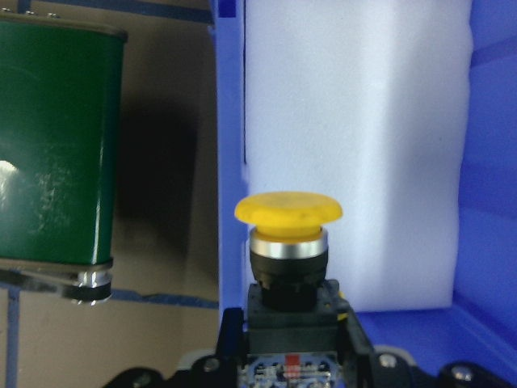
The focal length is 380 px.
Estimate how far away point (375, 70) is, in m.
0.29
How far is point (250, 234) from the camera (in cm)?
14.7
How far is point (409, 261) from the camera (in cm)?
30.8
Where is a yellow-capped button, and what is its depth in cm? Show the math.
Pixel: (283, 214)
Opposite edges: (236, 216), (341, 216)
Apparent size = 341 - 236 = 105 px
Actual size ≈ 4.0 cm
Depth = focal length · actual size / apparent size = 380 · 4.0 / 105 = 14.5 cm
